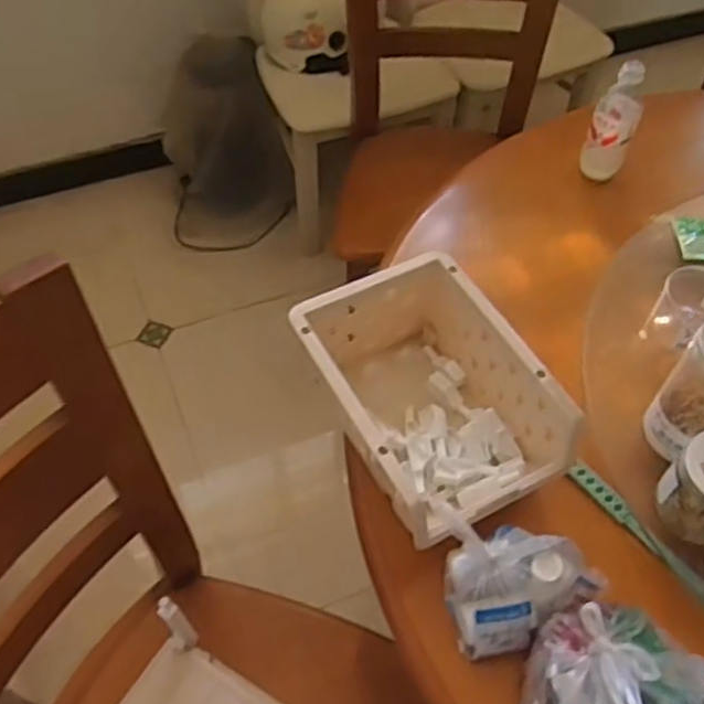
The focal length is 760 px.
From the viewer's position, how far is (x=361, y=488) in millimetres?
813

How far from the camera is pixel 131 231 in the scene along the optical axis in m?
2.117

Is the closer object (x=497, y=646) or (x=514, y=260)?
(x=497, y=646)

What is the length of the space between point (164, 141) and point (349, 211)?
59.3cm

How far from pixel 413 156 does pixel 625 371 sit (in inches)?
40.39

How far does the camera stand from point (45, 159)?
2.149m

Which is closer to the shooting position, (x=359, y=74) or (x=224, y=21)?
(x=359, y=74)

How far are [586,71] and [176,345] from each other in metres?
1.287

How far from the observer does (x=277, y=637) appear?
105.4cm

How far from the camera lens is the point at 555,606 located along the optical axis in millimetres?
684

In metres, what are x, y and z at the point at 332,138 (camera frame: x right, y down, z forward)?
(-0.044, -0.486, 1.740)

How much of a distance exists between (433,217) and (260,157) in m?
1.111

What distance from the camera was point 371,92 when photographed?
1602 mm

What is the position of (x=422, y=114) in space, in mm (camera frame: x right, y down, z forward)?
(170, -578, 1860)

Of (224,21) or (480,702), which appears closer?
(480,702)

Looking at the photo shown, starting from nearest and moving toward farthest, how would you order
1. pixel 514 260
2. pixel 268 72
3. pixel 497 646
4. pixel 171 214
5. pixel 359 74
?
pixel 497 646 < pixel 514 260 < pixel 359 74 < pixel 268 72 < pixel 171 214

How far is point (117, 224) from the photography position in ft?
6.962

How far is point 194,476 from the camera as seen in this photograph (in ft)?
5.758

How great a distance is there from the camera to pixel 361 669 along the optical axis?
1009 mm

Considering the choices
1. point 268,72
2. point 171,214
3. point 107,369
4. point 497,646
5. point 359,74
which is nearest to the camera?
point 497,646

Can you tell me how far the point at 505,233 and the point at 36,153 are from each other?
158.6 centimetres

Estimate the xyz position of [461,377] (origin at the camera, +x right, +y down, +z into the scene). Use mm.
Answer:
(126, 30, 874)

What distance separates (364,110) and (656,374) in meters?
0.982
